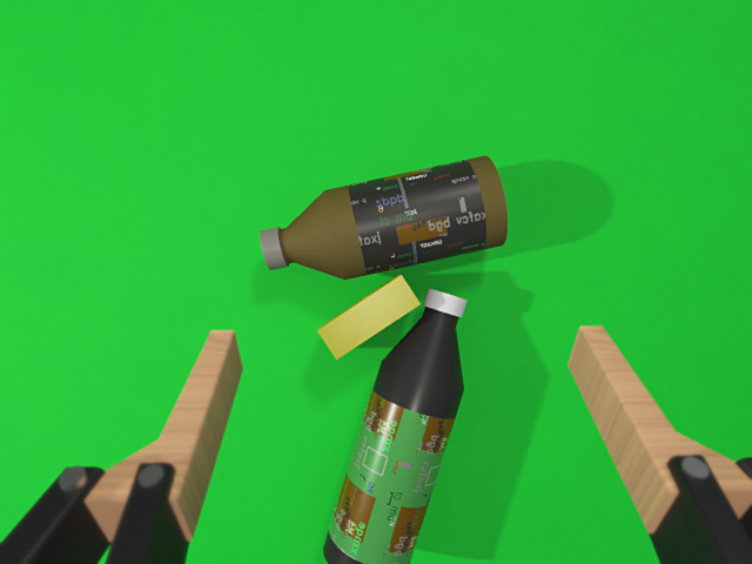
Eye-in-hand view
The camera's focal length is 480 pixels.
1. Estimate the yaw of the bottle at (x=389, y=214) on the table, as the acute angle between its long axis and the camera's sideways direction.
12°
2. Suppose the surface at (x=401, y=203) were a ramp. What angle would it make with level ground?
14°
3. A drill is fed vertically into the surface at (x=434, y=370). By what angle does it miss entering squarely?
25°
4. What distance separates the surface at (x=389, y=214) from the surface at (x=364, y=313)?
68 mm
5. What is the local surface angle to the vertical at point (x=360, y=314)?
90°
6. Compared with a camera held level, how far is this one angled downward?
90°
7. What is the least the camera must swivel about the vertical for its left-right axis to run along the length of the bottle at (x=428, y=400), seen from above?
73°
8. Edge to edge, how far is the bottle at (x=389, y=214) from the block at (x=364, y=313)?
5 mm
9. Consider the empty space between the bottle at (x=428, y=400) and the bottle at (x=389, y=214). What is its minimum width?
19 mm
